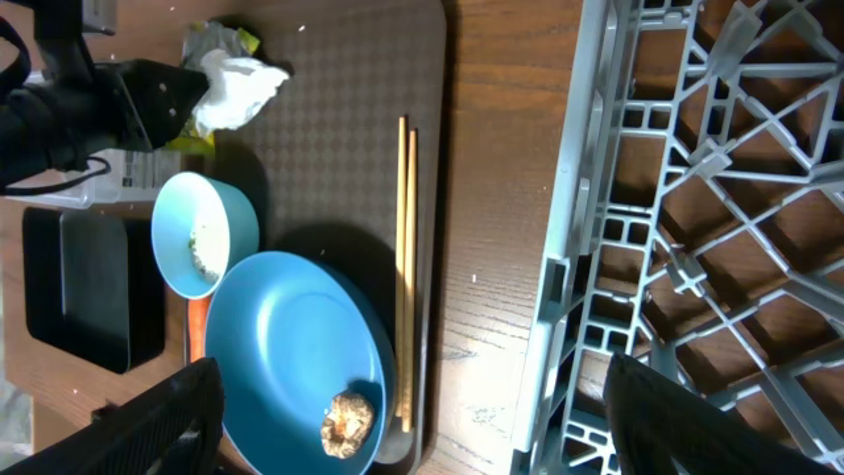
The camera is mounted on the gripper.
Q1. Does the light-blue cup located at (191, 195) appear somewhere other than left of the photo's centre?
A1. no

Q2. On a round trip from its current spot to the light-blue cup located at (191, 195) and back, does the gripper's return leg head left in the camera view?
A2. no

